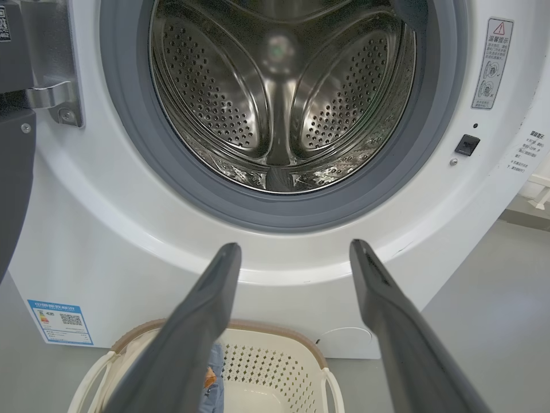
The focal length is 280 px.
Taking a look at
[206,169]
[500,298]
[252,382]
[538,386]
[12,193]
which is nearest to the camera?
[12,193]

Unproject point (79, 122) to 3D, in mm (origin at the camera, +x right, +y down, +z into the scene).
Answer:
(-176, -76, 263)

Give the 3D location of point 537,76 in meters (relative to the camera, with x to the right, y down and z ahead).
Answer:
(0.252, -0.126, 0.238)

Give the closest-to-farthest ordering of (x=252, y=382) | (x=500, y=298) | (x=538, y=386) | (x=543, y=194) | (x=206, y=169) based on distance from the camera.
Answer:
(x=206, y=169) < (x=252, y=382) < (x=538, y=386) < (x=500, y=298) < (x=543, y=194)

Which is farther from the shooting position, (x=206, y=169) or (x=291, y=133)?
(x=291, y=133)

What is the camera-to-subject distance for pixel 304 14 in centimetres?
45.9

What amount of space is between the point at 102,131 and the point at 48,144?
4.9 centimetres

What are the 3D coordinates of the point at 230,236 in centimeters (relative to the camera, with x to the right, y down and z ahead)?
(-5.6, 3.8, 35.7)

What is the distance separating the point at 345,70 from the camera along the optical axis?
53.1 cm

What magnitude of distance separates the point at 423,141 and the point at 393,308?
272 mm

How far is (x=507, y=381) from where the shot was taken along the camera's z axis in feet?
1.913

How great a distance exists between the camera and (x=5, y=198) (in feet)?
0.703

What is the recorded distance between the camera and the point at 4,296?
1.670 feet

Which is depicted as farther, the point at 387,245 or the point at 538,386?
the point at 538,386

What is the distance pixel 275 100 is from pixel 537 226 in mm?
1433

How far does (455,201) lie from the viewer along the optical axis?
0.328 metres

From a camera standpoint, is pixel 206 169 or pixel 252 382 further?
pixel 252 382

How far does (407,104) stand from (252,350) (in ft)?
1.342

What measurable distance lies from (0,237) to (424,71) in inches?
15.38

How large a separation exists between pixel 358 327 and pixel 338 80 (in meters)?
0.464

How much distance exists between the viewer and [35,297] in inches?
14.96

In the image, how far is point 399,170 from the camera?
313 millimetres

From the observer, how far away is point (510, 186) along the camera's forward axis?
1.015 ft
